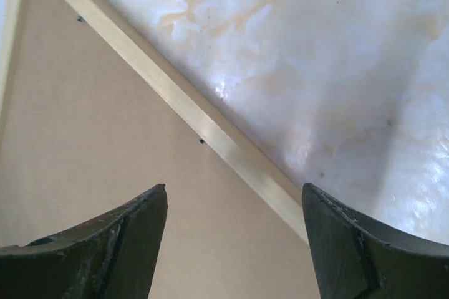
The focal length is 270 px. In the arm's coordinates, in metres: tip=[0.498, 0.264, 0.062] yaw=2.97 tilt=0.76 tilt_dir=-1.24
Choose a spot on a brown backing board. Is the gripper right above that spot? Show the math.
Brown backing board: pixel (98, 142)
Going straight down, the gripper lands at: (252, 175)
Offset right in the image ≈ -0.148 m
Offset up in the image ≈ 0.007 m
Image right, in the arm's axes = (cos(yaw), sin(yaw)) = (cos(2.97), sin(2.97)) = (-0.985, 0.171)
Image up, in the arm's axes = (-sin(yaw), cos(yaw)) = (-0.171, -0.985)
Move = offset right × image right + offset up × image up = -0.148 × (-0.985, 0.171) + 0.007 × (-0.171, -0.985) = (0.145, -0.032) m
Goal = tip + move = (0.498, 0.264) + (0.145, -0.032) = (0.643, 0.232) m
Distance to move = √(0.145² + (-0.032)²) = 0.148 m
Lined up (within 0.02 m)? 0.148 ≥ 0.02, so no
